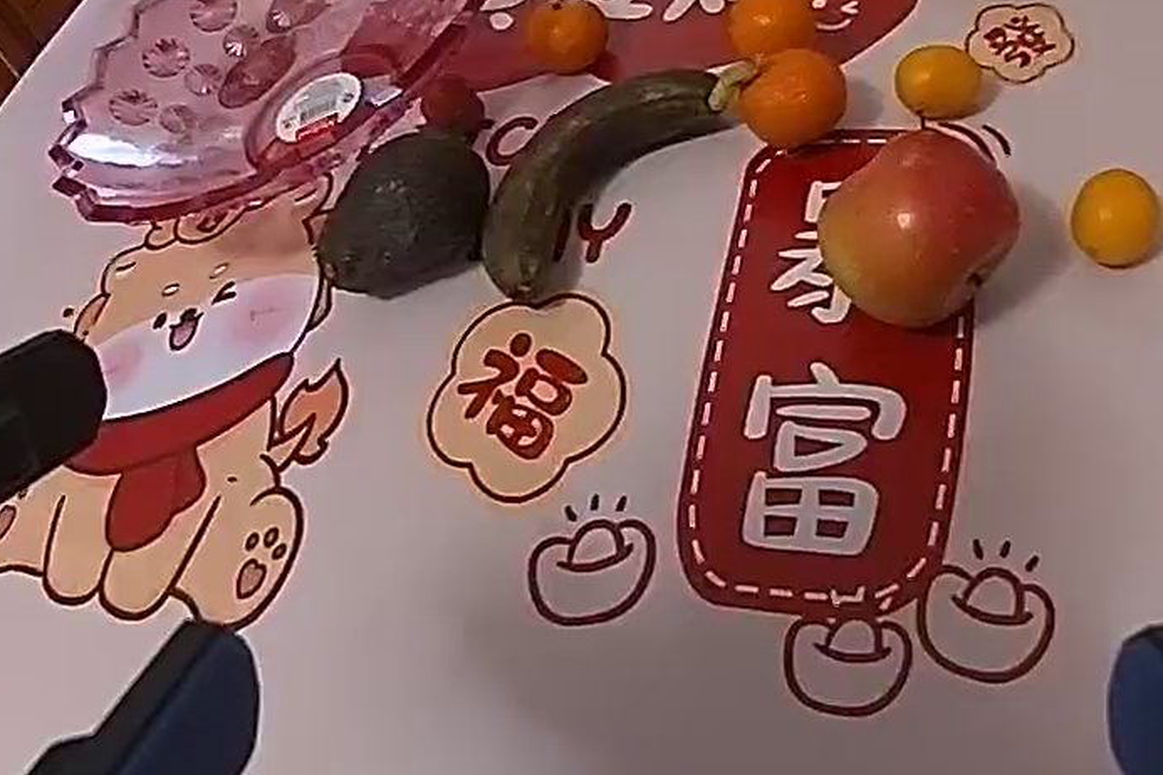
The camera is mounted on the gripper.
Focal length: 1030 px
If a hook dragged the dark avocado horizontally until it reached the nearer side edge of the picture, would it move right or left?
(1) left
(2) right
(1) left

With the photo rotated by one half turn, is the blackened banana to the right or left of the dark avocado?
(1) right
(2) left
(2) left

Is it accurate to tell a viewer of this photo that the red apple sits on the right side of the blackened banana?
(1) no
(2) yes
(2) yes

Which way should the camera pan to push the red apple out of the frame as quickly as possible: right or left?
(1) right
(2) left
(2) left

